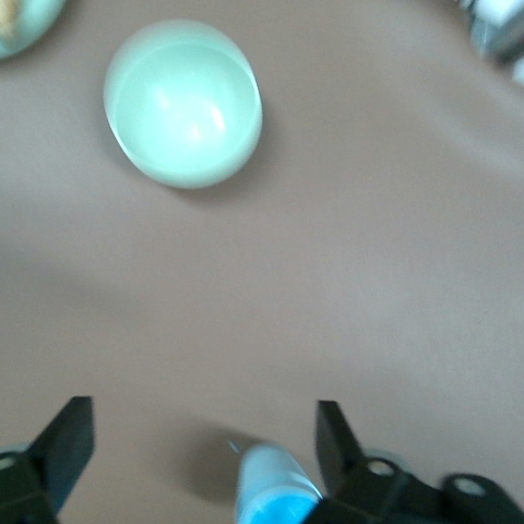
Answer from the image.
Relative to the claw's center line in the wrist camera, how far up or down is the bright cup at <277, 493>? 4.9 in down.
How far away does the bright cup at <277, 493> sit from the point where this was shot? 12.7 in.
What lateral offset do the fingertips have to make up to be aligned with the bright cup at <277, 493>? 1.8 in right.
